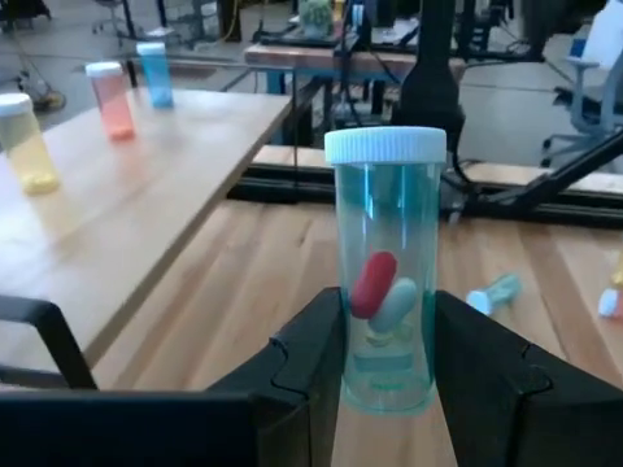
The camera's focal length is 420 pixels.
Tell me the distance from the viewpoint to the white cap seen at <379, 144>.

About 8.7 cm

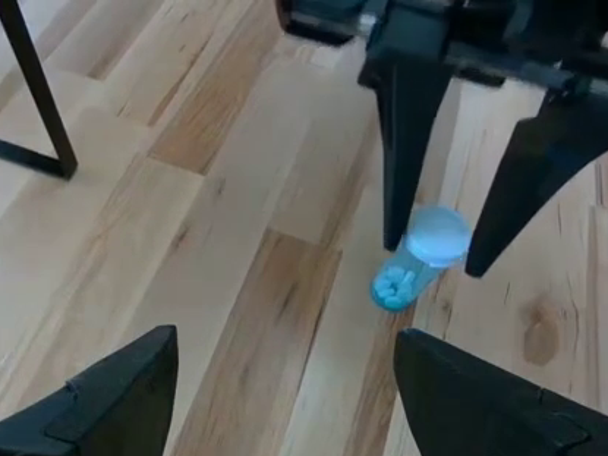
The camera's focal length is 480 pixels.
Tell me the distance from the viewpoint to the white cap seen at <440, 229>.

About 19.2 cm

